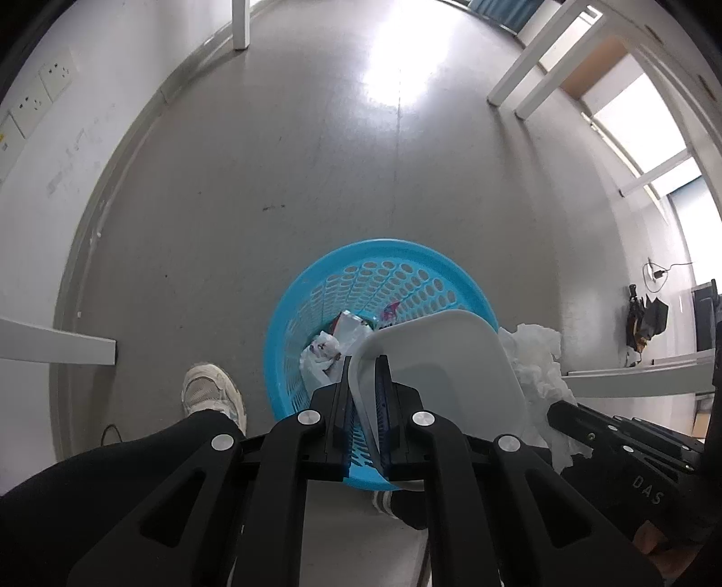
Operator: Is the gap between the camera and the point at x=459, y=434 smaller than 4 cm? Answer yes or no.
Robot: no
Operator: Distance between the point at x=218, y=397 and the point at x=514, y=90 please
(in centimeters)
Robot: 164.7 cm
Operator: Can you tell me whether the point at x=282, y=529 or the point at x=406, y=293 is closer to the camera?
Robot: the point at x=282, y=529
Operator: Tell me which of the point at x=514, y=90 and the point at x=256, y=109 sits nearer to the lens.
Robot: the point at x=256, y=109
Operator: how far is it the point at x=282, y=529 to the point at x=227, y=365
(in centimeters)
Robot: 46.4 cm
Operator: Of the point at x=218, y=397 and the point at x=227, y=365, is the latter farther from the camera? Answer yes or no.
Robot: yes
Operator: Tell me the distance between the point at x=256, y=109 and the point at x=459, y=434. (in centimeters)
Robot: 79.9 cm
